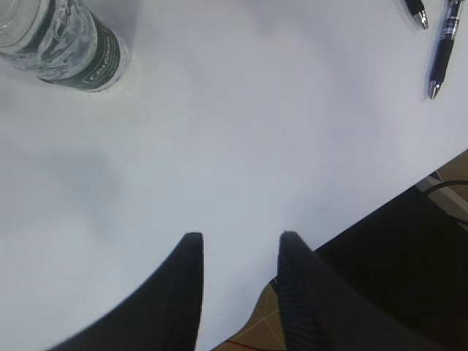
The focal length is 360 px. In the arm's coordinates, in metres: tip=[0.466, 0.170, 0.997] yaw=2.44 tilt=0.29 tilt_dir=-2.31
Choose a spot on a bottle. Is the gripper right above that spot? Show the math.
Bottle: pixel (53, 39)
Where the gripper would land: (235, 176)
Offset right in the picture ≈ -0.108 m
Offset up in the picture ≈ 0.094 m
Picture right, in the arm's axes = (cos(yaw), sin(yaw)) = (cos(2.44), sin(2.44)) = (-0.764, 0.645)
Picture up, in the arm's axes = (-sin(yaw), cos(yaw)) = (-0.645, -0.764)
Move = offset right · picture right + offset up · picture up = -0.108 · (-0.764, 0.645) + 0.094 · (-0.645, -0.764) = (0.022, -0.141) m
Target = tip + move = (0.466, 0.170) + (0.022, -0.141) = (0.488, 0.029) m
Distance to move = √(0.022² + (-0.141)²) = 0.143 m
Lined up (within 0.02 m)? 0.143 ≥ 0.02, so no
